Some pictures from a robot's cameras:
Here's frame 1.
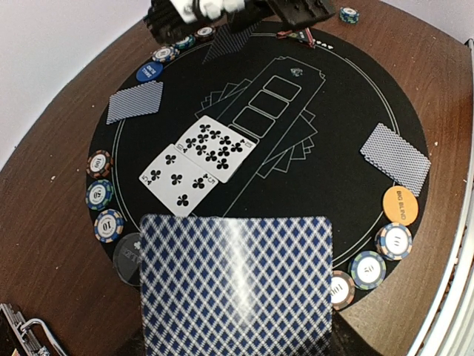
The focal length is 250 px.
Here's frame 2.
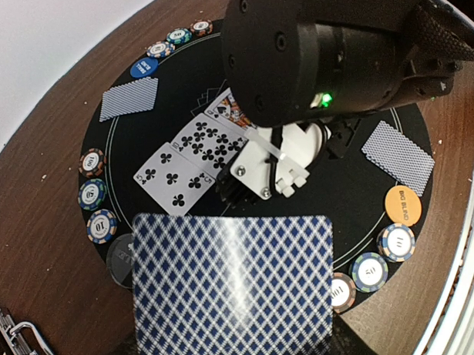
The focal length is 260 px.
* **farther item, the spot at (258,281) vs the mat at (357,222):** The mat at (357,222)
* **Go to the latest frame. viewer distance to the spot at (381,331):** 20.3 cm
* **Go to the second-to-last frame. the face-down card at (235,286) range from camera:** 6.4 cm
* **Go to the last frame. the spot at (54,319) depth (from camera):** 23.5 cm
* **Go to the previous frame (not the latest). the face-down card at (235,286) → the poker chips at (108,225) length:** 25.4 cm
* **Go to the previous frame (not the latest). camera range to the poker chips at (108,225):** 26.2 cm
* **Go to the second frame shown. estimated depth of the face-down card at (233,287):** 6.6 cm
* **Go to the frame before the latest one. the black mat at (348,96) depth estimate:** 31.4 cm
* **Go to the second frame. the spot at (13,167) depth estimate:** 33.9 cm
